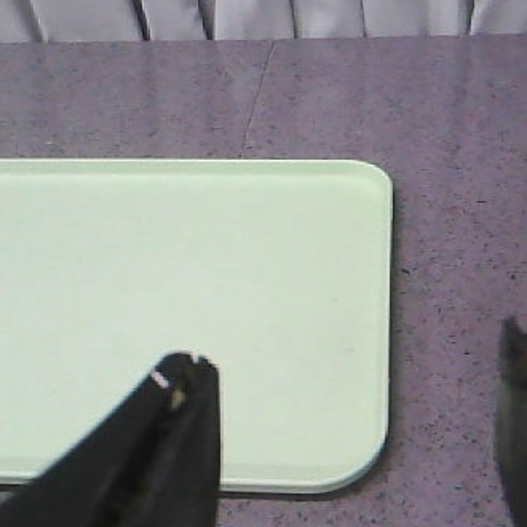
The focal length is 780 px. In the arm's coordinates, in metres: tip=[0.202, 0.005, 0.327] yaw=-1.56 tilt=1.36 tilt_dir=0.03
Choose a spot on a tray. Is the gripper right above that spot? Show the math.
Tray: at (10, 293)
Spot straight below the gripper: below the picture
Error right in the picture ≈ -0.215 m
Error up in the picture ≈ 0.277 m
Picture right, in the arm's axes = (cos(yaw), sin(yaw)) = (cos(-1.56), sin(-1.56)) = (0.011, -1.000)
Picture up, in the arm's axes = (-sin(yaw), cos(yaw)) = (1.000, 0.011)
Move = error right · picture right + error up · picture up = -0.215 · (0.011, -1.000) + 0.277 · (1.000, 0.011) = (0.275, 0.218) m
New position = tip + move = (0.202, 0.005) + (0.275, 0.218) = (0.477, 0.223) m
Distance to move = √(0.275² + 0.218²) = 0.351 m
Lined up (within 0.02 m)? 0.351 ≥ 0.02, so no
